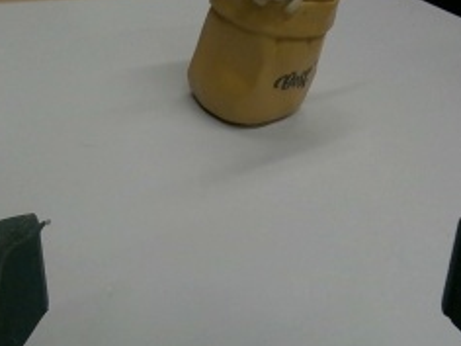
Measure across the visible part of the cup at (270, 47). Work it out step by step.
Actual size ≈ 7.3 cm
Endpoints: (203, 26), (316, 62)
Size in the image = √((316 − 203)² + (62 − 26)²) = 119 px
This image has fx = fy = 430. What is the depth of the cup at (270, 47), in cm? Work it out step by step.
Depth = focal length × actual size ÷ size in the image = 430 × 7.3 ÷ 119 = 26.4 cm
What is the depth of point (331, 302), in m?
0.185
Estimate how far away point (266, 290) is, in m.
0.184
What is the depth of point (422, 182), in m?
0.263
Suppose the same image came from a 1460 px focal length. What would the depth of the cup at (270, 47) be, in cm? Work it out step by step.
Depth = focal length × actual size ÷ size in the image = 1460 × 7.3 ÷ 119 = 89.6 cm
